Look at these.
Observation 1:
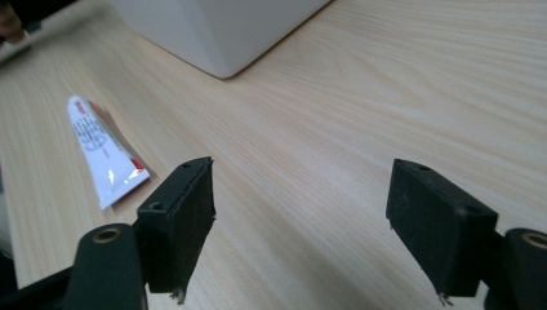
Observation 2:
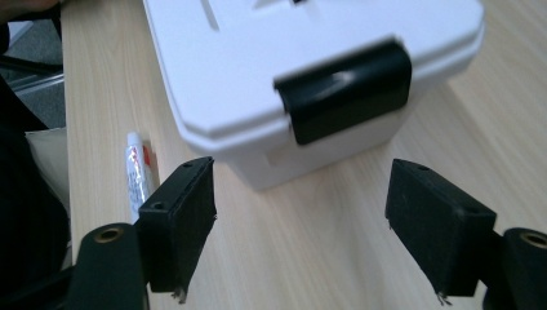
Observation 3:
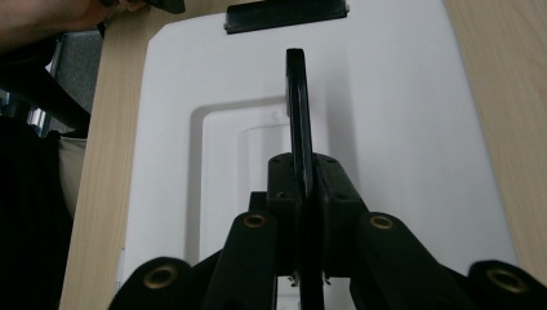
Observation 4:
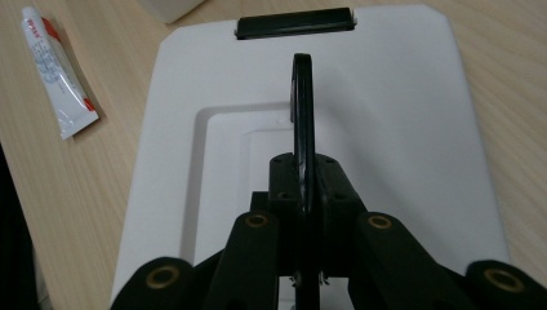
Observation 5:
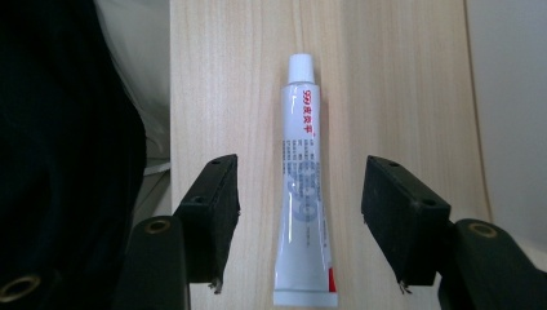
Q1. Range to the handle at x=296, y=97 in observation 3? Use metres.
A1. 0.102 m

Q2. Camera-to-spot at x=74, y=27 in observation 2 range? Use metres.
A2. 0.390 m

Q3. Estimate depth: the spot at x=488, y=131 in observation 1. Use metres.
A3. 0.143 m

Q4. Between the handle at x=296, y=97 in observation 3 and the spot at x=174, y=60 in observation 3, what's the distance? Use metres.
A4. 0.108 m

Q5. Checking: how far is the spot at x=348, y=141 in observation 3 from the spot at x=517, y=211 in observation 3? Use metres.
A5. 0.205 m

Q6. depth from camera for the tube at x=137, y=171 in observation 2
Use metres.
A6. 0.272 m

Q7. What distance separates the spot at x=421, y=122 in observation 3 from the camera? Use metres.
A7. 0.144 m

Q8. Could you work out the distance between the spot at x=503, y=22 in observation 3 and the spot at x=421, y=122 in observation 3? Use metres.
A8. 0.250 m

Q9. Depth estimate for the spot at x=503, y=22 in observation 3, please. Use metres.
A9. 0.290 m

